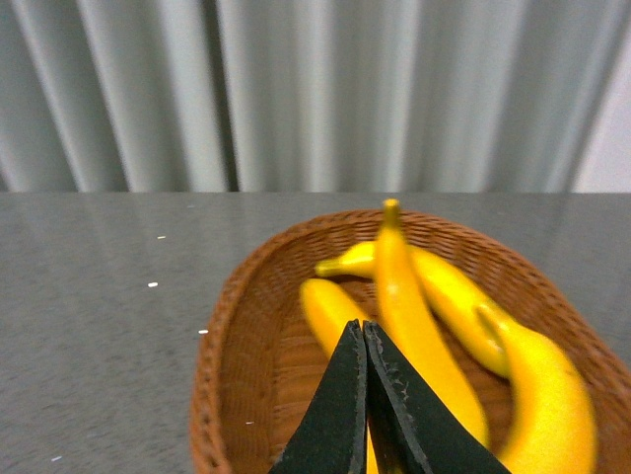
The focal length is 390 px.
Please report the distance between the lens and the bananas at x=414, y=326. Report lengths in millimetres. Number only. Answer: 290
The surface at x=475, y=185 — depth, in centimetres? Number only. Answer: 62.5
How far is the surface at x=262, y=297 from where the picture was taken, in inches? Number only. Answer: 13.3
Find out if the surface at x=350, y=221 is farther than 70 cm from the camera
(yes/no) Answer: no
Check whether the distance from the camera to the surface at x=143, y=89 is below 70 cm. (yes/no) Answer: yes
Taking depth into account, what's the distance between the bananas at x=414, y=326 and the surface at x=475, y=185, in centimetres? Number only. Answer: 41.1
